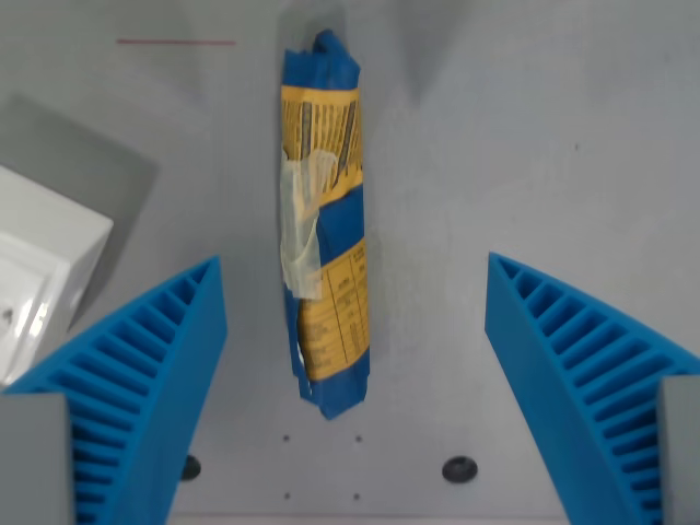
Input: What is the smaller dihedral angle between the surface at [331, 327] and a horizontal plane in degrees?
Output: 32
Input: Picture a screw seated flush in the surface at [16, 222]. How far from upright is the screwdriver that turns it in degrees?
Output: 88
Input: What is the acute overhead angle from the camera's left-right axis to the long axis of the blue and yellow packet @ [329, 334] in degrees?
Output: 88
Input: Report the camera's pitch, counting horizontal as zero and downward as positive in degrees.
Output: 66
